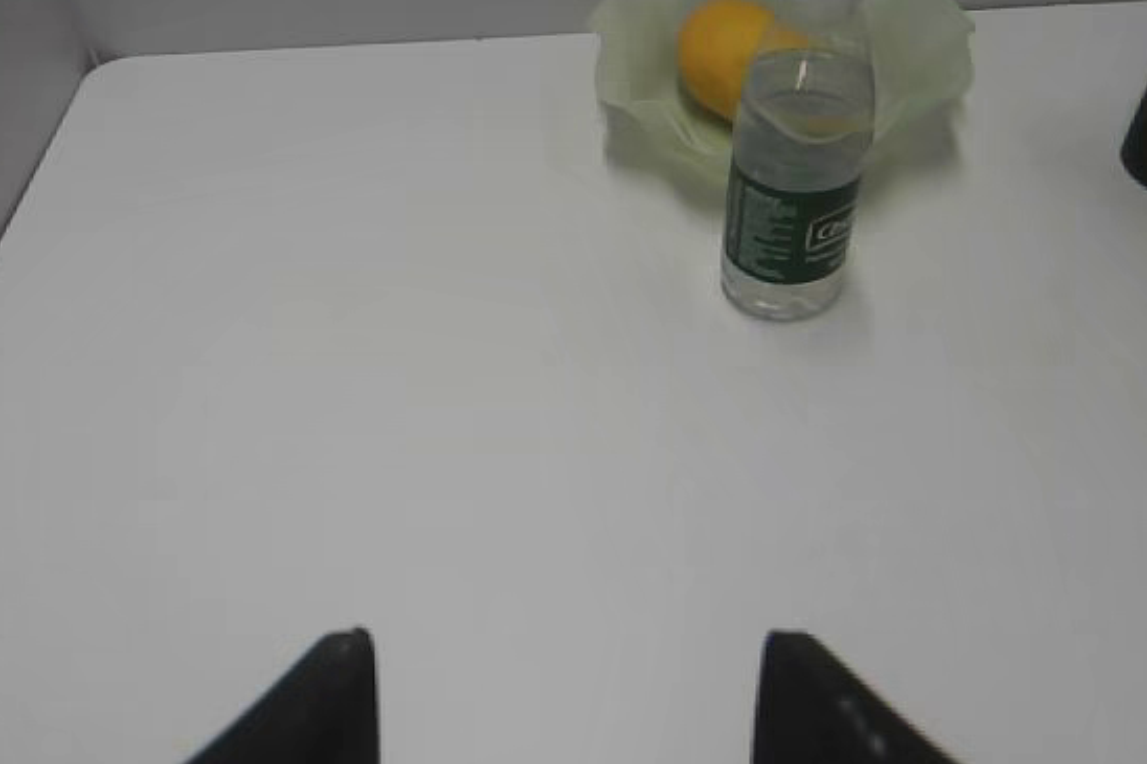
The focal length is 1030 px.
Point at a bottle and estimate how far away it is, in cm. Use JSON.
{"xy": [806, 101], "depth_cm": 42.2}
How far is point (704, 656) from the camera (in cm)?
38.3
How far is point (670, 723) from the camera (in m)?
0.37
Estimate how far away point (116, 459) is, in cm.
46.3
